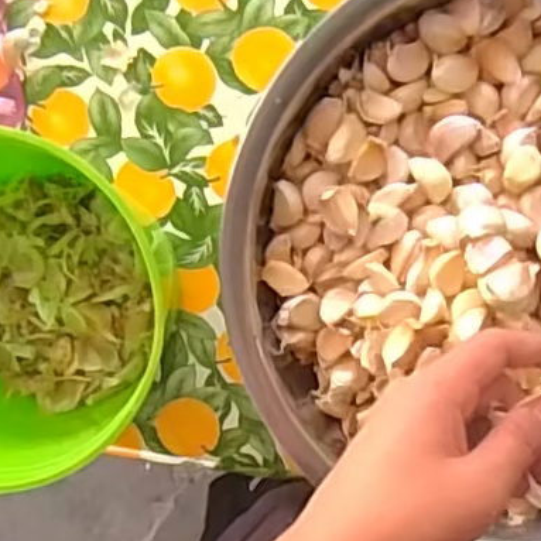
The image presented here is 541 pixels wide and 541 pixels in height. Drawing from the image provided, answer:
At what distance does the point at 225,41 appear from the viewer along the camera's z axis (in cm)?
62.5

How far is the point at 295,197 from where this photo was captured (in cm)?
53.8

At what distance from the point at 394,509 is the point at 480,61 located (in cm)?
29.7

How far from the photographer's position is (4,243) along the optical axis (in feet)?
2.00

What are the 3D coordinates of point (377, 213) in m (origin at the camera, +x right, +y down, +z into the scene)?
(0.067, -0.035, 0.529)

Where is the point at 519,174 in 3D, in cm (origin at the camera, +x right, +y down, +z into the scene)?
(15.1, -5.8, 51.3)

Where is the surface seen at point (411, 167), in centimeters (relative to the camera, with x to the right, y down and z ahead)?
(8.8, -6.4, 52.8)

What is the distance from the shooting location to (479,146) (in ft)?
1.72

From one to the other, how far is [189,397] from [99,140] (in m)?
0.21

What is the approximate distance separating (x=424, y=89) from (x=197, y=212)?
19.6 centimetres

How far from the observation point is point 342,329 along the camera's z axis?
541 millimetres

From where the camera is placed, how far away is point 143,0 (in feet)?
2.06

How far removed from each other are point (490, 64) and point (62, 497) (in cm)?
112.1

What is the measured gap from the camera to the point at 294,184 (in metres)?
0.54

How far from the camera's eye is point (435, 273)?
51.9 centimetres

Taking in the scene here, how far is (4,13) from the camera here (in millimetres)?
636
